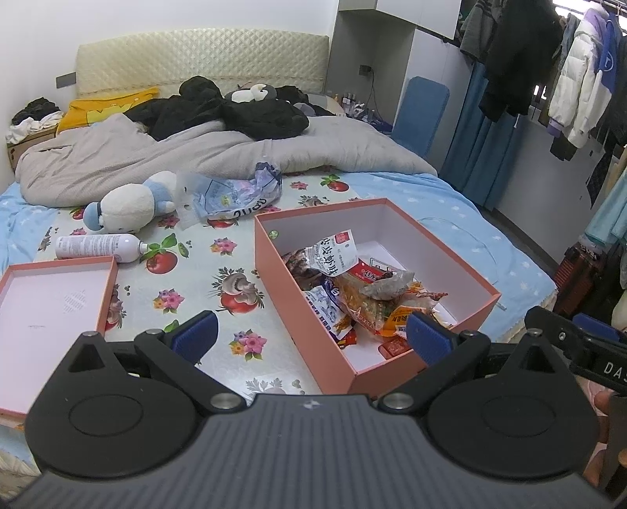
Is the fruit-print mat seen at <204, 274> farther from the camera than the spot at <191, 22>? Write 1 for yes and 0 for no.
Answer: 0
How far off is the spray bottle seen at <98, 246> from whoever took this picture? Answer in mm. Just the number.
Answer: 486
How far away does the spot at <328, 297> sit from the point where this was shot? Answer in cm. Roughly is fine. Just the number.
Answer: 48
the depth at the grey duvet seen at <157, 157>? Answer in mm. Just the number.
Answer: 751
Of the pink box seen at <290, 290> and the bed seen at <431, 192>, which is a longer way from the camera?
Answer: bed
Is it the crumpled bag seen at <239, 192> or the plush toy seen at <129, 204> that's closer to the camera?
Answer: plush toy
